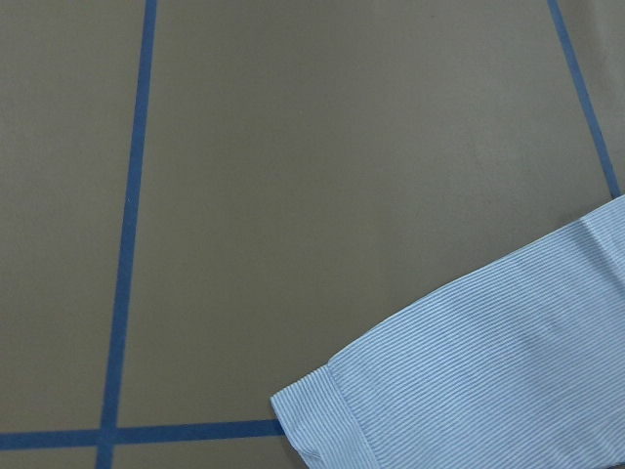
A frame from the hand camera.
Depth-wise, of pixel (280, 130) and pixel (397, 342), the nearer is pixel (397, 342).
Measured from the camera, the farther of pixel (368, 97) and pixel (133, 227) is pixel (368, 97).
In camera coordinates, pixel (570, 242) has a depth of 368 millimeters.
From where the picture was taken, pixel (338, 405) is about 302 millimeters away.
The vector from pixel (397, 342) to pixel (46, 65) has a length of 361 millimeters.
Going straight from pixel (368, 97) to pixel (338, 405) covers 257 millimeters.
